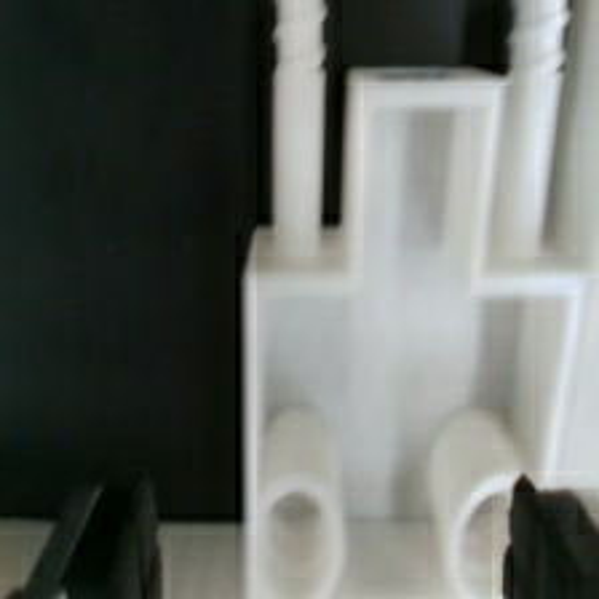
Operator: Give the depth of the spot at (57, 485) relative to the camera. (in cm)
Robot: 17.0 cm
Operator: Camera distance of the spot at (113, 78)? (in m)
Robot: 0.140 m
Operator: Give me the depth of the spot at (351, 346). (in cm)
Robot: 15.8 cm
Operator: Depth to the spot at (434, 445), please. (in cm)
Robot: 16.6 cm
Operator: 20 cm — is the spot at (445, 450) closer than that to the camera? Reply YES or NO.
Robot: YES
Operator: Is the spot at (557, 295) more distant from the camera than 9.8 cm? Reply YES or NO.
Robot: YES
